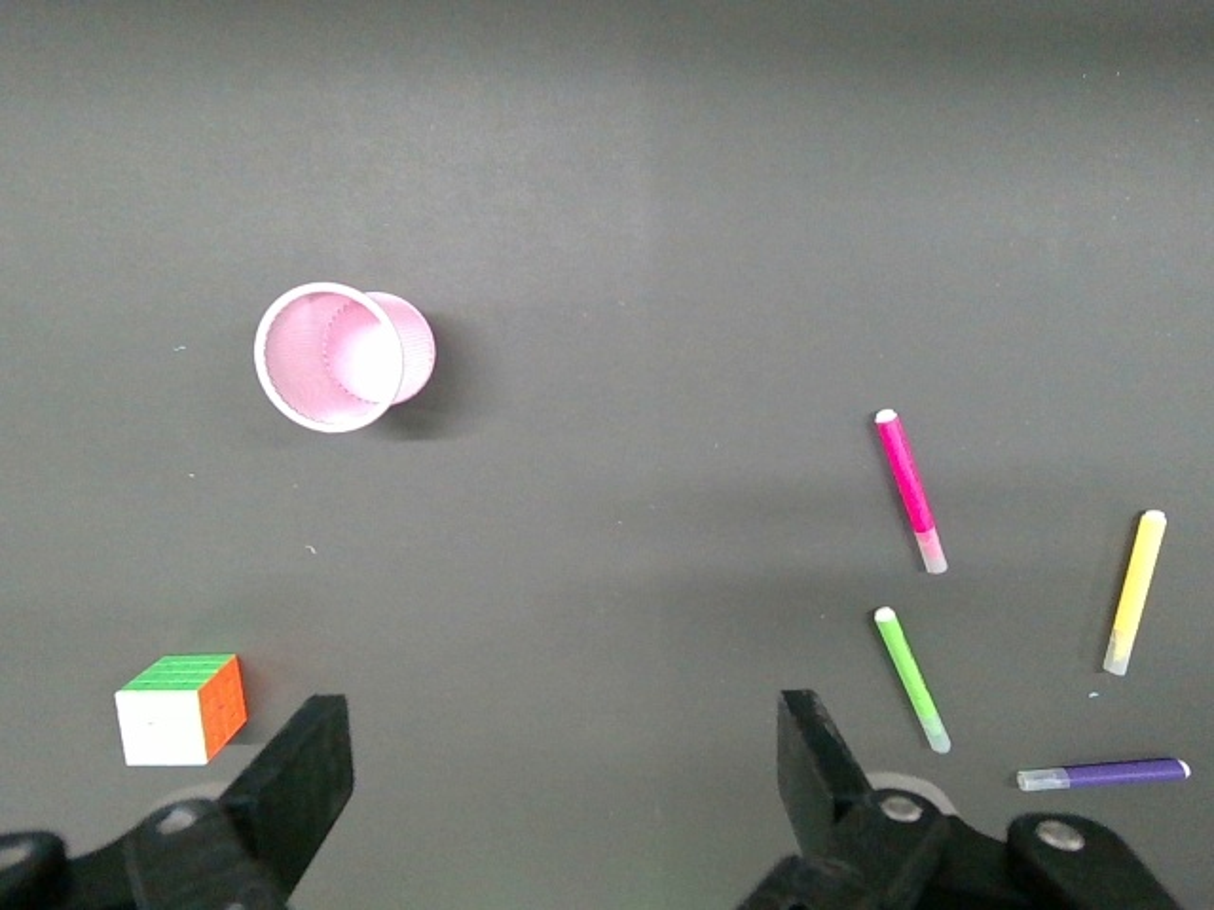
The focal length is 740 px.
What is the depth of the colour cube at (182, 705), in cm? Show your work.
Actual size ≈ 8.1 cm
Opposite edges: (182, 656), (182, 764)
Size in pixels = 764 − 656 = 108 px
Depth = focal length × actual size / size in pixels = 740 × 8.1 / 108 = 55.5 cm
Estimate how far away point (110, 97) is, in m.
0.502
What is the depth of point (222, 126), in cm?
50.6
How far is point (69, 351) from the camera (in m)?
0.539
